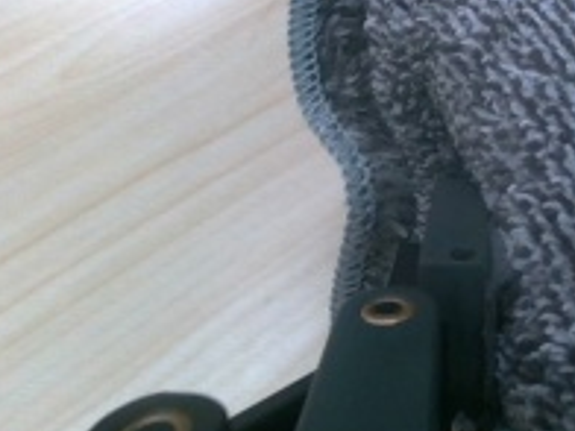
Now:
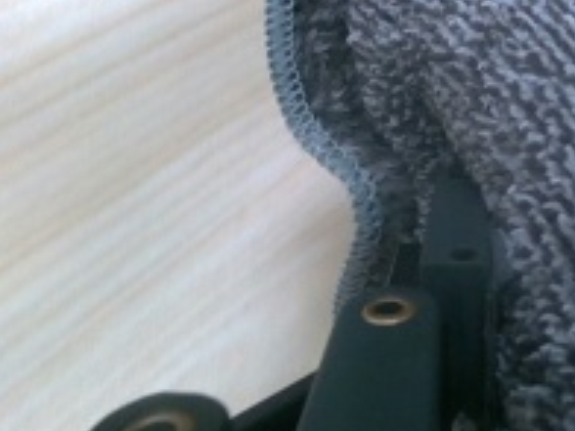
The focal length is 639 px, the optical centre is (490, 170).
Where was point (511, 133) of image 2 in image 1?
moved
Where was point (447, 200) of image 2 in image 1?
on the gripper
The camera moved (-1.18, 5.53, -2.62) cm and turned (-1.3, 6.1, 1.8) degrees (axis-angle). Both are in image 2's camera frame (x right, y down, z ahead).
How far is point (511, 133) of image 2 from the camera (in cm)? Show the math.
Same point in image 1: it moved, so can't triangulate
Depth ≈ 8.8 cm
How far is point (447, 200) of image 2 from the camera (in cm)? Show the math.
Same point in image 1: it moves with the camera, so can't triangulate
Depth ≈ 8.9 cm
